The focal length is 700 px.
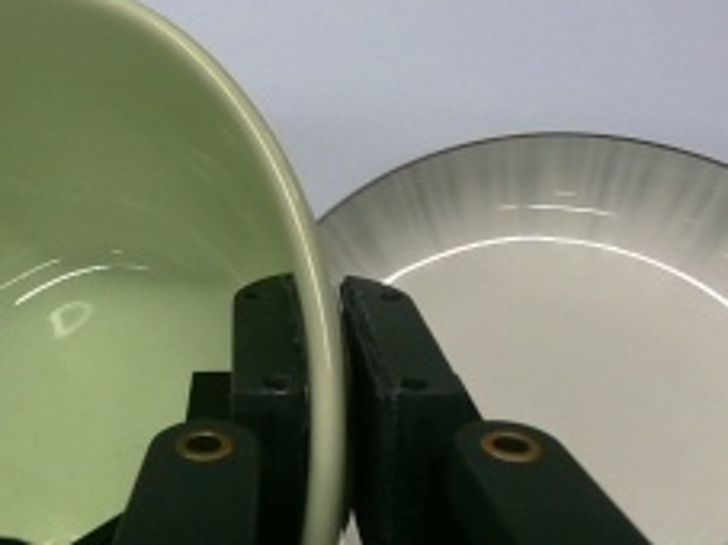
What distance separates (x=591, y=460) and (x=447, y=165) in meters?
0.095

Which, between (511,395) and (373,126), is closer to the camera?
(511,395)

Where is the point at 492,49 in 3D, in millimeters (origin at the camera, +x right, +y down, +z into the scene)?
(49, -88, 289)

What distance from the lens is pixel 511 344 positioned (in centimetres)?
22.0

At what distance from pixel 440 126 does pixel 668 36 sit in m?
0.093

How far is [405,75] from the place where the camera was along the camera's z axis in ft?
0.938

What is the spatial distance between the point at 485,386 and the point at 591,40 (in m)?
0.152

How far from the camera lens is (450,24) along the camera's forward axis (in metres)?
0.298

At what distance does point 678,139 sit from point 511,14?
0.280ft

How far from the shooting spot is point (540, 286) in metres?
0.226

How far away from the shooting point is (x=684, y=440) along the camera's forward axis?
0.204 m

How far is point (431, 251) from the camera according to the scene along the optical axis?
0.227 m

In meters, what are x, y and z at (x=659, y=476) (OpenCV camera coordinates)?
(0.078, 0.055, 0.200)

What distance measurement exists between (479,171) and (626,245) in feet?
0.162

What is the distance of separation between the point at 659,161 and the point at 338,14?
6.07 inches

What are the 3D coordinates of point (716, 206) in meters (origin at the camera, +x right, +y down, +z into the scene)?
(0.100, -0.019, 0.218)

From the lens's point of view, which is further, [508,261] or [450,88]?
[450,88]

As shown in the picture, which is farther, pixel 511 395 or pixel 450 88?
pixel 450 88

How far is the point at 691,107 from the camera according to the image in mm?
265

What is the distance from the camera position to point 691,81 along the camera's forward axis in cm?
27.2

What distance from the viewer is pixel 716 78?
271mm
